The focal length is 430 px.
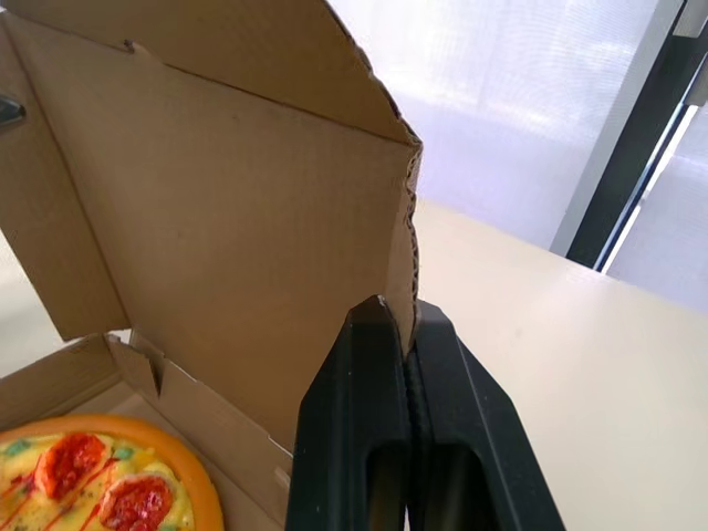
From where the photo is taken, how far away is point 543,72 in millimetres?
635

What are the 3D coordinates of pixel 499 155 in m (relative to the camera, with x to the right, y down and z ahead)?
(0.254, -0.190, 0.739)

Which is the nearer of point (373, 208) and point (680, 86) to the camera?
point (373, 208)

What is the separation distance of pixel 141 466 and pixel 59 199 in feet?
0.466

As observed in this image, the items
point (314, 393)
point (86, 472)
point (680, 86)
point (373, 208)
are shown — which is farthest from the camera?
point (680, 86)

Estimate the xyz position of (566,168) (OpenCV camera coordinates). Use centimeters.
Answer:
(34.1, -15.4, 67.8)

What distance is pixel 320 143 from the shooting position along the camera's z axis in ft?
0.354

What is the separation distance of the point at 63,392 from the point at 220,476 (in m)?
0.108

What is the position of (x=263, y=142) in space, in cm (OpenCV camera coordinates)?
(-2.5, -3.5, 12.2)

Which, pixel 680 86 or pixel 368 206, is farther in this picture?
pixel 680 86

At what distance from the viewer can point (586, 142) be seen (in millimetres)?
642

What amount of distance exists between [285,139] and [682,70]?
0.633m

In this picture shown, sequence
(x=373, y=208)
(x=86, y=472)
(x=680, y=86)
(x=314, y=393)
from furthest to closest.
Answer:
(x=680, y=86)
(x=86, y=472)
(x=373, y=208)
(x=314, y=393)

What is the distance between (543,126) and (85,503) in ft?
2.348

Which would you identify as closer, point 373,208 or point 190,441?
point 373,208

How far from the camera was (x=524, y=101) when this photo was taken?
672mm

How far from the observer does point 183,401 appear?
251mm

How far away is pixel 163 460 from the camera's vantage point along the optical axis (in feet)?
0.740

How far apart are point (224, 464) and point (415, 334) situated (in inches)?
8.42

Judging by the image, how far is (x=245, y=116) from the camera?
0.121 m

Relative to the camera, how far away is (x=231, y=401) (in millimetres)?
231

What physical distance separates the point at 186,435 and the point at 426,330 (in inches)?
9.07

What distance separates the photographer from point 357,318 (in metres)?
0.080
